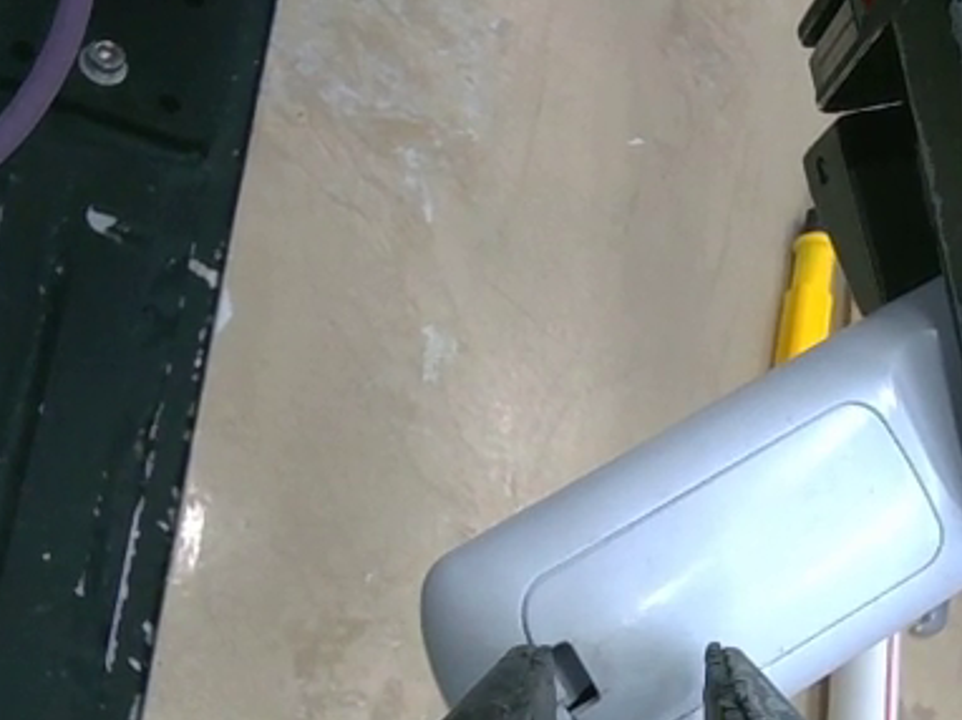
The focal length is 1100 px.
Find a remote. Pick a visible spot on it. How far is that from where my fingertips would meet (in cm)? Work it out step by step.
Where the fingertips would meet: at (631, 672), depth ~ 14.8 cm
Remote: at (741, 542), depth ~ 15.3 cm
Forward = object depth - fingertip depth = 15.3 - 14.8 = 0.5 cm
Right of the fingertips ~ 1.5 cm
Down from the fingertips ~ -1.7 cm
Total distance = sqrt(forward**2 + right**2 + down**2) = sqrt(0.5**2 + 1.5**2 + (-1.7)**2) = 2.3 cm
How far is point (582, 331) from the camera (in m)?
0.398
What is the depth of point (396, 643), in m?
0.330
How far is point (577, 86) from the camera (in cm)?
42.7
